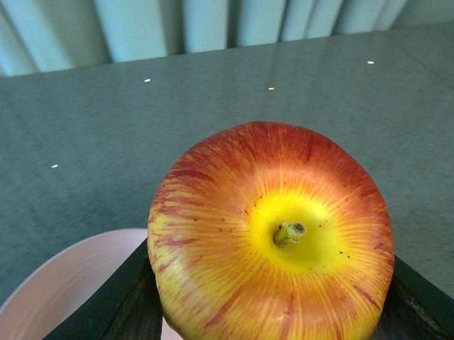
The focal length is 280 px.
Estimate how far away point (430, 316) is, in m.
0.062
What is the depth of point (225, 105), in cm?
42.1
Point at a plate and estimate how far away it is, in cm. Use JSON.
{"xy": [57, 288], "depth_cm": 23.7}
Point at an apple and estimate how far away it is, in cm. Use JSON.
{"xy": [272, 244], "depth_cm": 7.1}
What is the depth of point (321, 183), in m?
0.074
